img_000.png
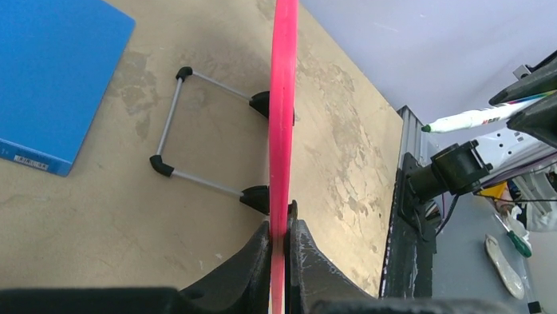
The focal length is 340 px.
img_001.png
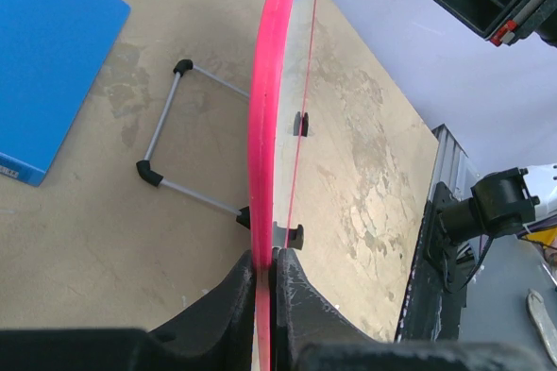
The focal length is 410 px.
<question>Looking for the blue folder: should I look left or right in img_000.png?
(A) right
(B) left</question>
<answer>B</answer>
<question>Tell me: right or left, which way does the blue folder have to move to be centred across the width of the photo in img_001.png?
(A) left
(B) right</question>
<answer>B</answer>
